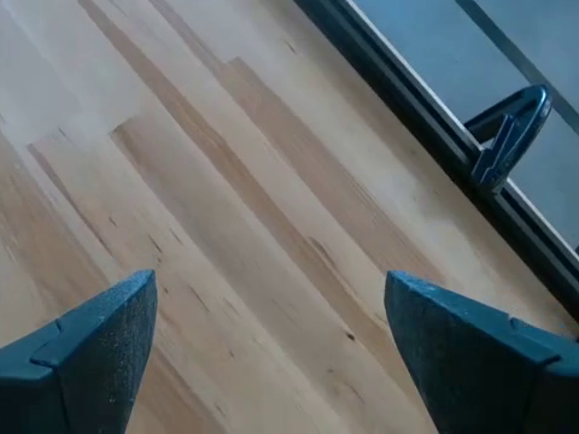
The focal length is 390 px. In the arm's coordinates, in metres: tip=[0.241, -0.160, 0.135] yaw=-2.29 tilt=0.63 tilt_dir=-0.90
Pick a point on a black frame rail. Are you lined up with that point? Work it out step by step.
Black frame rail: pixel (577, 288)
Where the gripper would land if it went straight down: (226, 306)
Error right in the image ≈ 0.254 m
Error up in the image ≈ 0.014 m
Image right, in the arm's axes = (cos(yaw), sin(yaw)) = (cos(-2.29), sin(-2.29)) = (-0.659, -0.752)
Image up, in the arm's axes = (-sin(yaw), cos(yaw)) = (0.752, -0.659)
Move = error right * image right + error up * image up = 0.254 * (-0.659, -0.752) + 0.014 * (0.752, -0.659) = (-0.157, -0.200) m
New position = tip + move = (0.241, -0.160) + (-0.157, -0.200) = (0.084, -0.360) m
Length of the move = sqrt((-0.157)^2 + (-0.200)^2) = 0.254 m
Lined up (within 0.02 m)? 0.254 >= 0.02, so no
